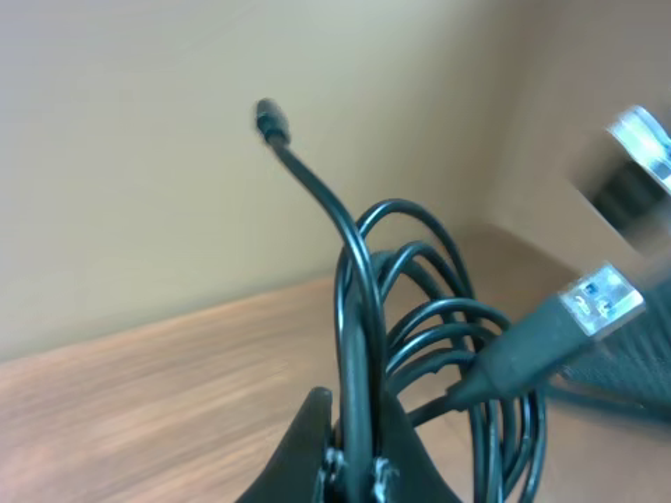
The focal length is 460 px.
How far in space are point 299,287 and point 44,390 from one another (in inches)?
14.42

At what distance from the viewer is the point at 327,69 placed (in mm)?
622

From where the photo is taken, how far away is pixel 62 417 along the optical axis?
50.7 centimetres

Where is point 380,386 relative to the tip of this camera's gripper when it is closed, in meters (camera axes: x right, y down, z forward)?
(0.006, -0.007, -0.004)

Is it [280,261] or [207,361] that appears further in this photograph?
[280,261]

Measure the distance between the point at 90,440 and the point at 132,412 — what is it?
48mm

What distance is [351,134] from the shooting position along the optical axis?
0.696 metres

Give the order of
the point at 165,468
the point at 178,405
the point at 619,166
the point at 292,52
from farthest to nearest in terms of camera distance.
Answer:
the point at 292,52 > the point at 178,405 > the point at 165,468 > the point at 619,166

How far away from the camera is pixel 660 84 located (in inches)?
26.88

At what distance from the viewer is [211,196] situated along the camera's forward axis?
619 millimetres

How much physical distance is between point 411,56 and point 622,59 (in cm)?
36.0

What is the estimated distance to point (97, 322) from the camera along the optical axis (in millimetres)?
615

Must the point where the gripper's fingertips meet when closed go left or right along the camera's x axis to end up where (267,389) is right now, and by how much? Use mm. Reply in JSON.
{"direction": "left", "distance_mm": 86}

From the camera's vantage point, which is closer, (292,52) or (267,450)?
(267,450)

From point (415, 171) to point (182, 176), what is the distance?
410mm

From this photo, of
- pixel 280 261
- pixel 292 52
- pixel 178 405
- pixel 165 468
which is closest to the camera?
pixel 165 468

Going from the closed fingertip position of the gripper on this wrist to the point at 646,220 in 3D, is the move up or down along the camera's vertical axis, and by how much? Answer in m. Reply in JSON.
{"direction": "up", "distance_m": 0.048}

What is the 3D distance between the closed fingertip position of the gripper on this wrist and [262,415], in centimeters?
46.8

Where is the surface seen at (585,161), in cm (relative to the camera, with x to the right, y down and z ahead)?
(46.1, -16.7, 81.3)

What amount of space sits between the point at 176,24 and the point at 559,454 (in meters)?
0.649

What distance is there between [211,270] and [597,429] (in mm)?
557

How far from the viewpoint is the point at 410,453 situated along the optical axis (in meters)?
0.066

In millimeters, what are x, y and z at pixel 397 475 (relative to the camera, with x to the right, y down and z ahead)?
(8, 30, 60)

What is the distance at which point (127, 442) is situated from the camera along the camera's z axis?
48.6 cm

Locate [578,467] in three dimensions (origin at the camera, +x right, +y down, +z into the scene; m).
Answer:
(0.275, 0.244, 0.496)

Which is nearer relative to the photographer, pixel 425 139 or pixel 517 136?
pixel 425 139

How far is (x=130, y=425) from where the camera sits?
504mm
